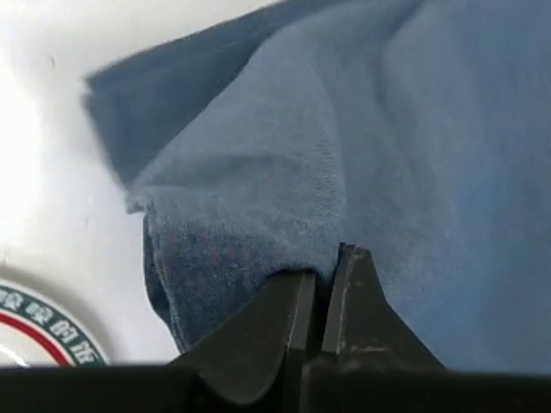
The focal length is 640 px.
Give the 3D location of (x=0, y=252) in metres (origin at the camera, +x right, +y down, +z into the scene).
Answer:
(-0.157, 0.026, 0.390)

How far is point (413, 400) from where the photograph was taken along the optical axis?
3.3cm

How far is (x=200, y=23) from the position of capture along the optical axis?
1.317 ft

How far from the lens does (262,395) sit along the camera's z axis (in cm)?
6.5

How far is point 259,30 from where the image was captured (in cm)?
40.6

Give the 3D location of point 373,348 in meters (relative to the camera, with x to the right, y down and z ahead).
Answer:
(0.013, 0.019, 0.086)

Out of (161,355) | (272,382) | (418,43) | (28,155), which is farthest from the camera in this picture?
(161,355)

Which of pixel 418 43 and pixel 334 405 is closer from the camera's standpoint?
pixel 334 405

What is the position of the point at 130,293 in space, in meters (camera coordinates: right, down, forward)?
(-0.090, 0.054, 0.417)

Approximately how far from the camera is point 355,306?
0.103m

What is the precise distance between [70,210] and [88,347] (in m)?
0.082

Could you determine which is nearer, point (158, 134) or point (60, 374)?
point (60, 374)

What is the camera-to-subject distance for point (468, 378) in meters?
0.034

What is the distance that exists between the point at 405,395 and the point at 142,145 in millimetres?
372

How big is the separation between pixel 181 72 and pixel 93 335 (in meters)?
0.172

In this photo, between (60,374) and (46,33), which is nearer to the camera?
(60,374)

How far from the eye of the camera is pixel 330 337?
92mm

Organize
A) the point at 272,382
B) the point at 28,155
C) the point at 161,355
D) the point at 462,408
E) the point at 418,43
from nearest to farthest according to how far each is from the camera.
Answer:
the point at 462,408, the point at 272,382, the point at 418,43, the point at 28,155, the point at 161,355

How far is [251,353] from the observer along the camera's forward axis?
3.37 inches

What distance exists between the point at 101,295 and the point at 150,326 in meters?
0.037

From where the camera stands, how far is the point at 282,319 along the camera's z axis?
0.099 m

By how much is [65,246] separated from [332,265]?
1.002 ft

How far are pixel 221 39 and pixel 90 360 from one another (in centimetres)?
21.0
